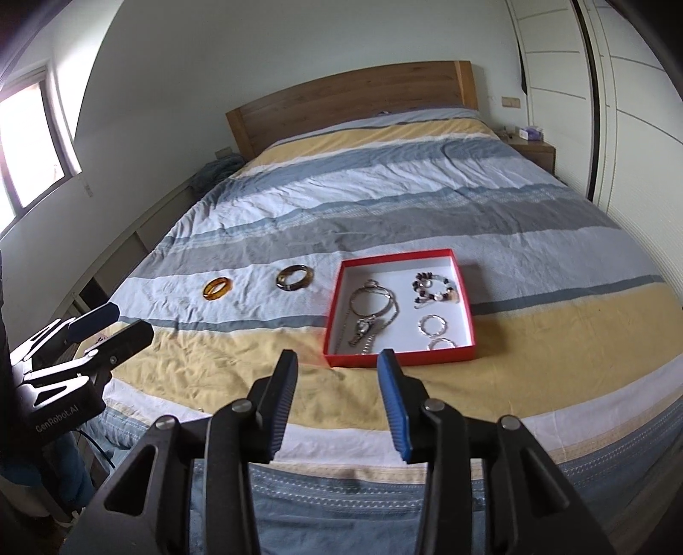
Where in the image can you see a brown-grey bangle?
(281, 280)

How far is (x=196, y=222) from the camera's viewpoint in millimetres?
1039

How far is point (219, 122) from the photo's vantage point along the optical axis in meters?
1.673

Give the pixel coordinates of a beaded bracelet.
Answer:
(435, 290)

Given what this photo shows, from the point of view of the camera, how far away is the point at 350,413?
0.989 feet

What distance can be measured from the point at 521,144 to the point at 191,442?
196.0cm

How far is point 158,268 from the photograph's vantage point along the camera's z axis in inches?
30.76

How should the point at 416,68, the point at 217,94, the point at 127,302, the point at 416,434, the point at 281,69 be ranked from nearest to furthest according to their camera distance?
the point at 416,434
the point at 127,302
the point at 416,68
the point at 281,69
the point at 217,94

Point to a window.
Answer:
(30, 141)

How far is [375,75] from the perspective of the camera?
133.7 centimetres

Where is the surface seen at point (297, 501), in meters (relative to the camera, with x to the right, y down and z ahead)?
(-0.046, 0.242, 0.222)

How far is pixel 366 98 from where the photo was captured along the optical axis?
4.785 feet

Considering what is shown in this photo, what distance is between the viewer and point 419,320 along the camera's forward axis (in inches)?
15.18

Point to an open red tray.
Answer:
(435, 355)

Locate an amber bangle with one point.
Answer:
(208, 290)

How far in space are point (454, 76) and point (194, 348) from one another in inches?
80.97

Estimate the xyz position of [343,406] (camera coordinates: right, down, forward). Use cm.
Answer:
(0.7, 15.1, 31.0)

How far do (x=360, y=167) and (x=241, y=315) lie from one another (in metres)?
0.779

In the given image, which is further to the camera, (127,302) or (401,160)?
(401,160)

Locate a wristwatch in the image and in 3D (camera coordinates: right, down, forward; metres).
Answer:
[363, 328], at (0.038, 0.063, 0.394)

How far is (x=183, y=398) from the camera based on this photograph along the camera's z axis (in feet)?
1.215

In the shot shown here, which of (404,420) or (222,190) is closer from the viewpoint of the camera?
(404,420)

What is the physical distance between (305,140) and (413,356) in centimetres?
151.5
